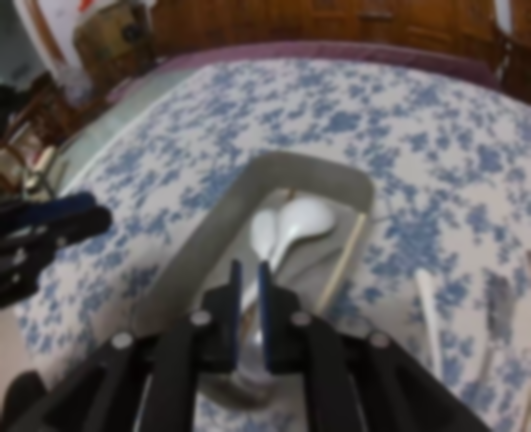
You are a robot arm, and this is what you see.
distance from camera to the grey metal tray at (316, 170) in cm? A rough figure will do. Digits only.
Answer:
24
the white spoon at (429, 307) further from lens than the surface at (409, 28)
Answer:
No.
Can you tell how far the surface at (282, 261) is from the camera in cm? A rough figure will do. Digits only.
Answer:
23
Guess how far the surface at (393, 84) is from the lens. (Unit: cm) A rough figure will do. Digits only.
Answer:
39
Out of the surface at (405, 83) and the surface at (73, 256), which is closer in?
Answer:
surface at (73, 256)
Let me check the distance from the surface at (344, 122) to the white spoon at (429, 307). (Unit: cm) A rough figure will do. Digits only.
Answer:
27
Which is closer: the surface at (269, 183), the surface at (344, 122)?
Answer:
surface at (269, 183)
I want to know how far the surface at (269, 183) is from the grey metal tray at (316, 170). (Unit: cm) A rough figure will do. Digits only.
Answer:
6
